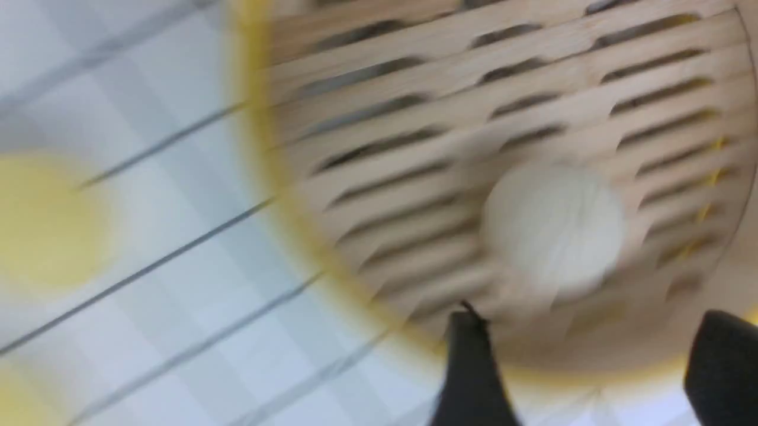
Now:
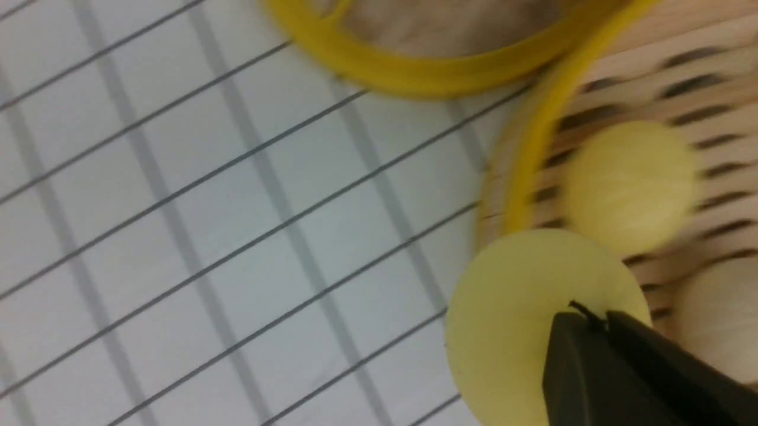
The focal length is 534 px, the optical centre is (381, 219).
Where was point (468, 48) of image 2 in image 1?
out of view
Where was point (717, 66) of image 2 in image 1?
out of view
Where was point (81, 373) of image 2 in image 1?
out of view
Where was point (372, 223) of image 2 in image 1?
[144, 107]
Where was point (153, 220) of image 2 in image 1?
out of view
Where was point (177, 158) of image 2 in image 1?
out of view
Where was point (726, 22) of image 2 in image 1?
out of view
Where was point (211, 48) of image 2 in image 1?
out of view
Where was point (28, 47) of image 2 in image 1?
out of view
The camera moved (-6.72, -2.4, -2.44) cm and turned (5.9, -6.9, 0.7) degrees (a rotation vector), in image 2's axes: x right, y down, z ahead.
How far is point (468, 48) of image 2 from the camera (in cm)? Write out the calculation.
In image 1: out of view, so can't triangulate
Depth by eye ≈ 24.7 cm
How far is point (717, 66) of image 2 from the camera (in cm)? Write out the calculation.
In image 1: out of view, so can't triangulate
Depth by eye ≈ 23.5 cm
